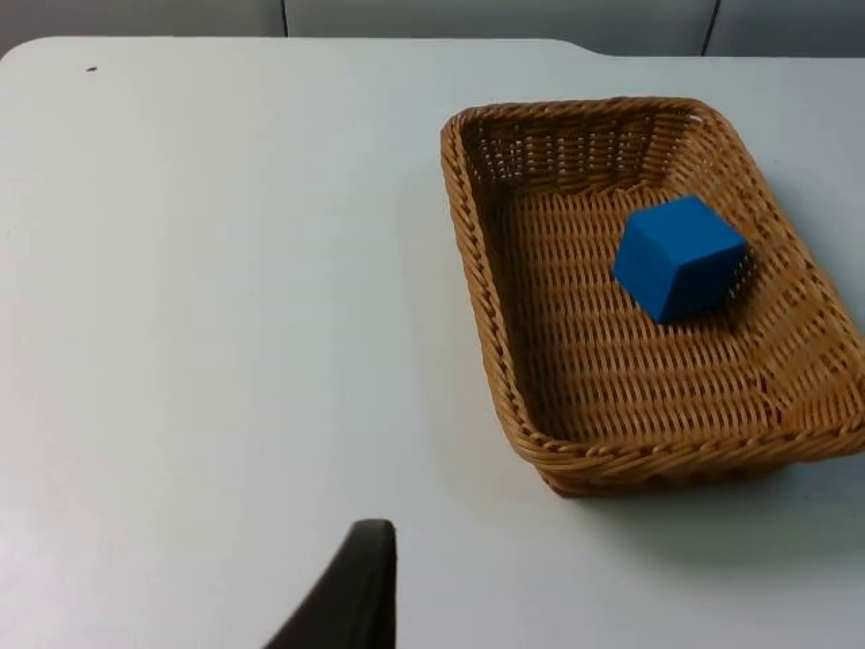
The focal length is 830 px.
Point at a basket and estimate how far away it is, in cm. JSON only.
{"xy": [473, 271], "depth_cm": 47.5}
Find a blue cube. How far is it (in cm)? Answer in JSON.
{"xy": [679, 257], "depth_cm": 48.5}
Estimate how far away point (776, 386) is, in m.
0.486
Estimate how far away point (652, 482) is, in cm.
44.0
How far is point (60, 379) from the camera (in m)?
0.492
